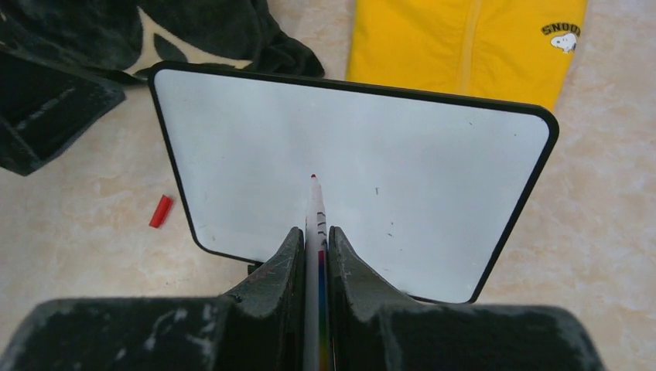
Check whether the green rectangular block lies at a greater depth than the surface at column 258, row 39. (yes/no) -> I can't answer that: there isn't a green rectangular block in the photo.
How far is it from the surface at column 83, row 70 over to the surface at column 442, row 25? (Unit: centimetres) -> I'd say 47.2 centimetres.
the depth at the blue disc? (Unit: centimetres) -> There isn't a blue disc in this view.
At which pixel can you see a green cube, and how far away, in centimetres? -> I don't see any green cube in this image.
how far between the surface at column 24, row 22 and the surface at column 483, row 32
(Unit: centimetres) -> Roughly 55.2 centimetres.
